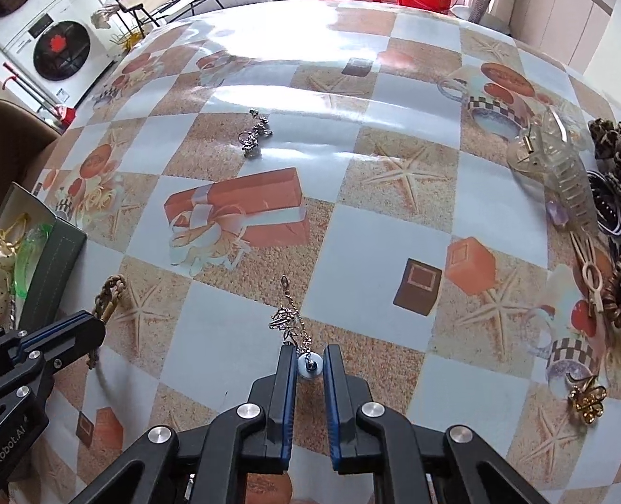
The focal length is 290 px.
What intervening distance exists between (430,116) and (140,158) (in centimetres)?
22.7

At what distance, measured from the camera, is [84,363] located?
152 mm

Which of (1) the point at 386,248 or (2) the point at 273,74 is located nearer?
(1) the point at 386,248

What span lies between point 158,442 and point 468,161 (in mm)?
204

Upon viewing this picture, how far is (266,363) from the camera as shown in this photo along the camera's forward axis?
0.14 meters

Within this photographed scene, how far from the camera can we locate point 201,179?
18.3cm

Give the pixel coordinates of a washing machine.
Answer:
(61, 50)

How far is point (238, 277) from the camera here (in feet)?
0.51

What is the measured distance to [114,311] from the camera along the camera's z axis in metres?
0.16

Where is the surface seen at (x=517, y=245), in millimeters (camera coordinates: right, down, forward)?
(119, -7, 136)

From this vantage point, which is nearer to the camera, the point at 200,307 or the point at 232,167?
the point at 200,307

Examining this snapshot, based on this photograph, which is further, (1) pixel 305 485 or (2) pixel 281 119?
(2) pixel 281 119

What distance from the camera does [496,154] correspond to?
0.16 meters

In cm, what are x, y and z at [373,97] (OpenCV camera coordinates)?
(4.5, -11.3, 18.6)

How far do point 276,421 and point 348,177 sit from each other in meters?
0.14

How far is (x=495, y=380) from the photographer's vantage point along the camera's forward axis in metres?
0.12

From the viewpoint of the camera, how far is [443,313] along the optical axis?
0.431 ft

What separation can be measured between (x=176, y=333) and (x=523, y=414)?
0.20 metres
